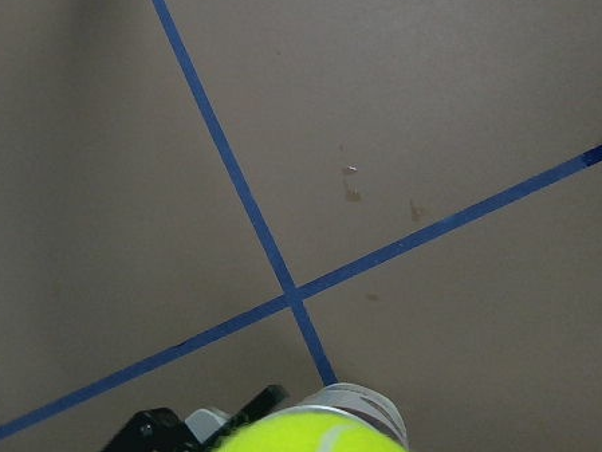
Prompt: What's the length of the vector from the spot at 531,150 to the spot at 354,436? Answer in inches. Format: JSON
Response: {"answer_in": 13.7}

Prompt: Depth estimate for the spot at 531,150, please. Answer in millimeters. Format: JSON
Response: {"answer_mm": 454}

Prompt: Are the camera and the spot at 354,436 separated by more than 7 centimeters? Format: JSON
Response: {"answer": true}

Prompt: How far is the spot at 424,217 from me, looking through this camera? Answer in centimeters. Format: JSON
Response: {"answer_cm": 45.8}

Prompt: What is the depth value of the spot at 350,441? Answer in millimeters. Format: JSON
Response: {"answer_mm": 159}

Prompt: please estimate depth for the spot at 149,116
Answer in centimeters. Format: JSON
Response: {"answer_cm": 51.4}

